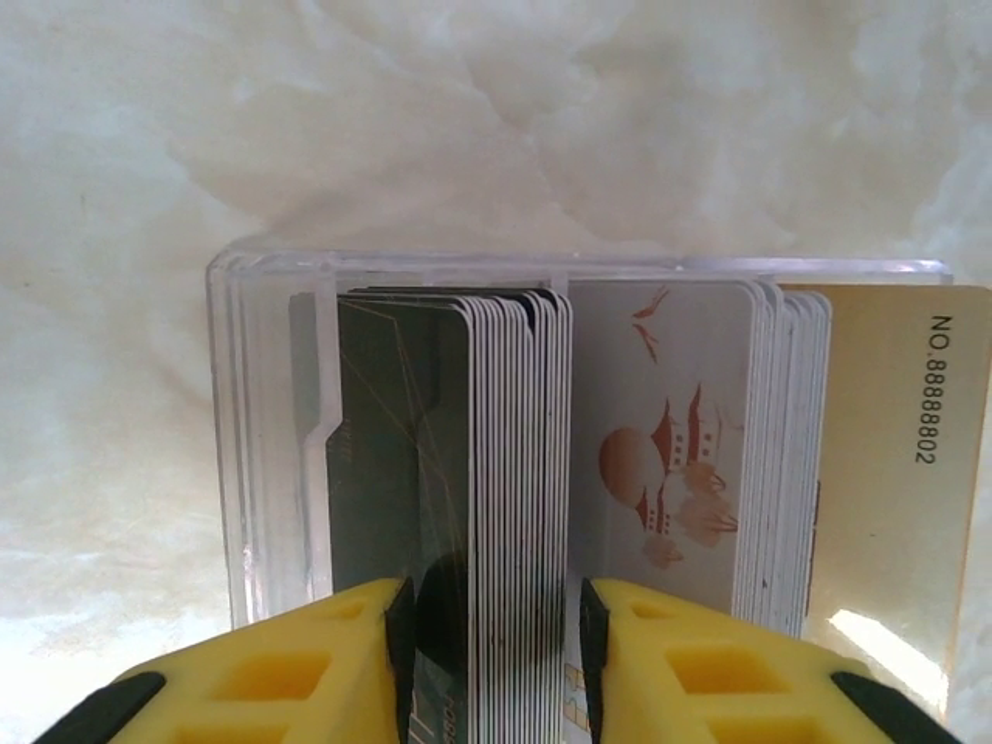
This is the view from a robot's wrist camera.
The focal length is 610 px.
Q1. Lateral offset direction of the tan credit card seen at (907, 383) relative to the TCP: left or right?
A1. Right.

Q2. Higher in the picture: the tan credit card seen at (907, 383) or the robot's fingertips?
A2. The tan credit card seen at (907, 383).

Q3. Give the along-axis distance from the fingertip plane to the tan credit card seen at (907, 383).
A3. 1.9 centimetres.

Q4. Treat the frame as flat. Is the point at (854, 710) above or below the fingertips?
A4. Below.

